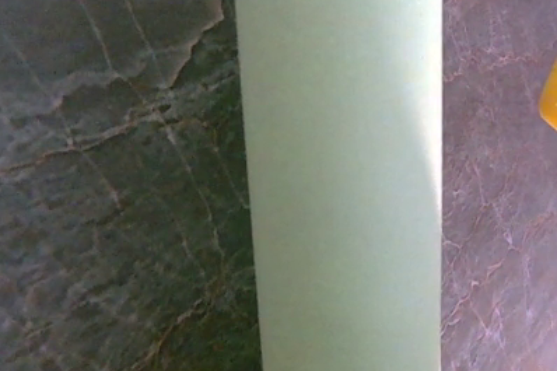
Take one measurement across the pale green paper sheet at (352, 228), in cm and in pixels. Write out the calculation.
Real size ≈ 1.6 cm
Endpoints: (254, 228), (440, 228)
Size in the image = 440 - 254 = 186 px
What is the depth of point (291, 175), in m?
0.044
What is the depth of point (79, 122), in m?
0.070
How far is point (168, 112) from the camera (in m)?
0.080
